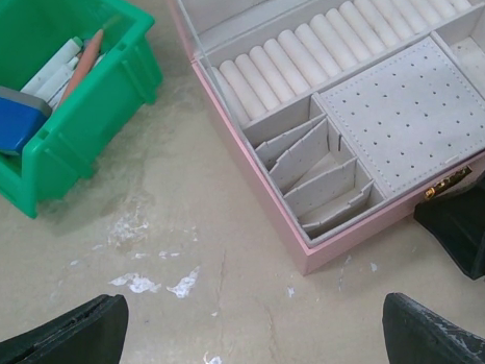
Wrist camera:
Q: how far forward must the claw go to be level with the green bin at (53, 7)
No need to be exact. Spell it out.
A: thirty-two centimetres
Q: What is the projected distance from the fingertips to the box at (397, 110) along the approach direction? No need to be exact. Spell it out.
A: twenty centimetres
